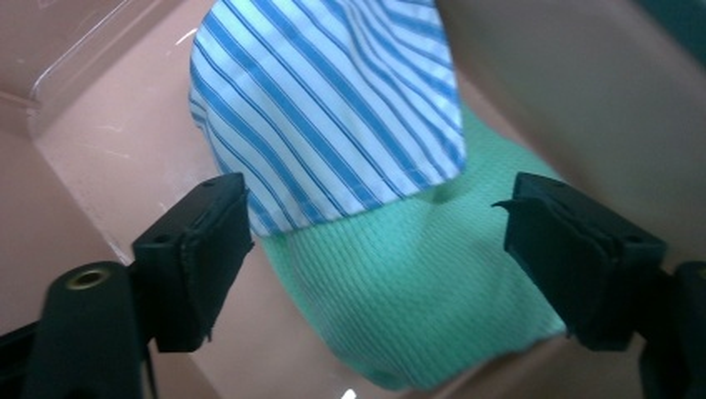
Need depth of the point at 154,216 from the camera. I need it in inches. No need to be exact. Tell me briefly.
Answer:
About 7 inches from the camera.
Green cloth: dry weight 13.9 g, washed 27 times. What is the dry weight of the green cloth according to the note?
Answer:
13.9 g
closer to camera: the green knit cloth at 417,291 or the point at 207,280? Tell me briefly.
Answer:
The point at 207,280.
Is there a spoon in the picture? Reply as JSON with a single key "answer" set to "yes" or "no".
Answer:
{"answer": "no"}
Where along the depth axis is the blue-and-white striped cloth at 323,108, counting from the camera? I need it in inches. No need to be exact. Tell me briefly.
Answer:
Estimated at 4 inches.
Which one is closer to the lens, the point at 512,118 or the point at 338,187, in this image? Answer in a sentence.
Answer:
That's the point at 338,187.
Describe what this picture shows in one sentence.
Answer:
Two black gripper fingers reach into a pinkish-beige bin holding a blue-and-white striped cloth and a textured green cloth.
